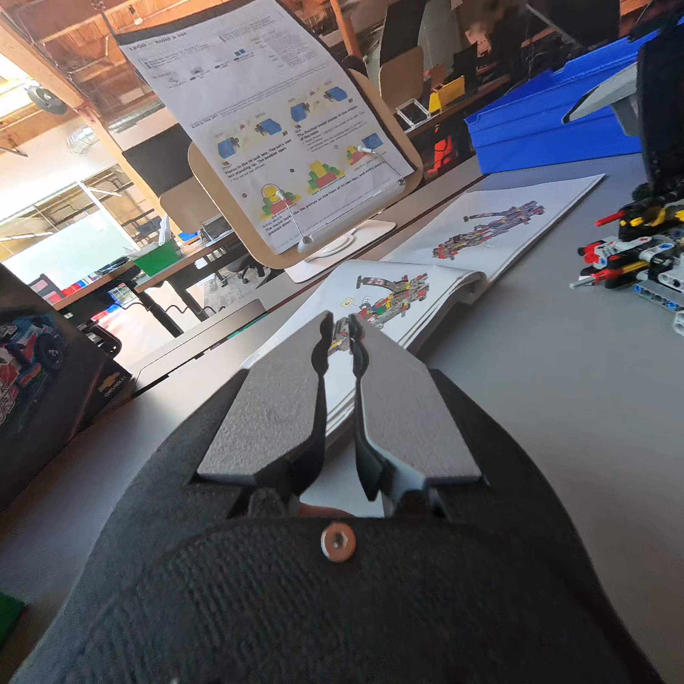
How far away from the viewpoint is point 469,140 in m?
2.00

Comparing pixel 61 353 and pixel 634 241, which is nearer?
pixel 634 241

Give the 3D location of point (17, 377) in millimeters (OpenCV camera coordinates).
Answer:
(-442, 49, 391)

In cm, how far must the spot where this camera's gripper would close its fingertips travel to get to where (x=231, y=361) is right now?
29.9

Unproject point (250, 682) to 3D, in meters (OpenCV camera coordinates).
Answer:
(-0.012, 0.044, 0.037)

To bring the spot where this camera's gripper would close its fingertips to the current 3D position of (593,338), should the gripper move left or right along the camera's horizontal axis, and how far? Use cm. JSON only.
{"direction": "right", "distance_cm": 16.8}

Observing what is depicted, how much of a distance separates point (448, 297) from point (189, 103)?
49.9 cm

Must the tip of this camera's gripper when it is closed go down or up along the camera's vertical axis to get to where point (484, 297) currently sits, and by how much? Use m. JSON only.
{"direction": "up", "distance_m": 0.027}

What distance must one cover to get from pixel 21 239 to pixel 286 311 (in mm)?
6929

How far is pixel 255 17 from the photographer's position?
0.50 meters

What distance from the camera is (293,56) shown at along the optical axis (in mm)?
481

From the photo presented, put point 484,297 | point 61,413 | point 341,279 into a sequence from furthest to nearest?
point 61,413
point 341,279
point 484,297

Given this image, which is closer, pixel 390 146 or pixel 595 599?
pixel 595 599

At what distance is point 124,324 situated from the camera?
4076mm

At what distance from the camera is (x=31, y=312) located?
419 millimetres

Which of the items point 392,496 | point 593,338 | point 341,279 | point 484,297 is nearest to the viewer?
point 392,496

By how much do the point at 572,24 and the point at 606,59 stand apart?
0.962 ft

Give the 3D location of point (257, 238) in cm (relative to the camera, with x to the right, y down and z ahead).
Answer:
(-12.8, -15.6, 43.2)

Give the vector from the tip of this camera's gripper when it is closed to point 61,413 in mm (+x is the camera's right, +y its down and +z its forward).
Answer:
(-414, 121, 271)

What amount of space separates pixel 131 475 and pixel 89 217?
6537mm

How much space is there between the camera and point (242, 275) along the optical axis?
3.66 metres

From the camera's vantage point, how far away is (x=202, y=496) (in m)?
0.06

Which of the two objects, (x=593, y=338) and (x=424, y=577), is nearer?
(x=424, y=577)

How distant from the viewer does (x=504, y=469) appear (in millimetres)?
65

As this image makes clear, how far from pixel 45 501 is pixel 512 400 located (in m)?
0.49

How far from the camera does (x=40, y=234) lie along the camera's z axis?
15.716ft

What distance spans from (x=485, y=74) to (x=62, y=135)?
6590mm
